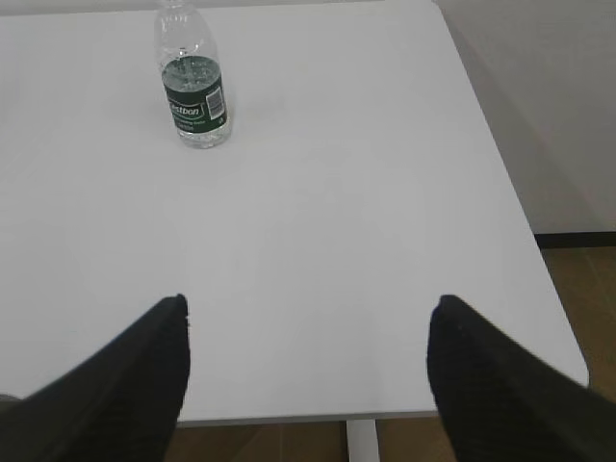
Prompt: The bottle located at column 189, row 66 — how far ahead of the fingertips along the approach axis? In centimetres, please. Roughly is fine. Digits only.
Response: 37

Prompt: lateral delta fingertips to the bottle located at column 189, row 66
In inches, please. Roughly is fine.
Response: left 4

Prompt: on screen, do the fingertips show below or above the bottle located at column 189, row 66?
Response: below

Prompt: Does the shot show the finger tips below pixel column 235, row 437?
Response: no

